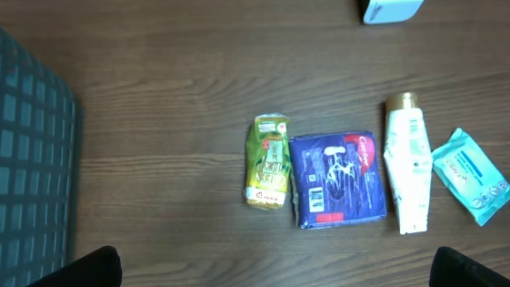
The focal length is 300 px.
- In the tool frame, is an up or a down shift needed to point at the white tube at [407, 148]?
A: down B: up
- A
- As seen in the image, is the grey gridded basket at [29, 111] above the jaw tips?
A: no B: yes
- B
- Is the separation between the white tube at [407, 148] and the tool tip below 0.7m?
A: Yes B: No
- A
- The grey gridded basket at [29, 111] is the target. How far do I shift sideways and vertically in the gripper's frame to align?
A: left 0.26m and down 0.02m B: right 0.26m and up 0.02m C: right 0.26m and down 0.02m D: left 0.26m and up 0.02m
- A
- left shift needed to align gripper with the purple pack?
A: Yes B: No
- B
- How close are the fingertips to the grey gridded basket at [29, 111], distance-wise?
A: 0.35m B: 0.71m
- A
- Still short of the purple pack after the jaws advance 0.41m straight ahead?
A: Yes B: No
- B
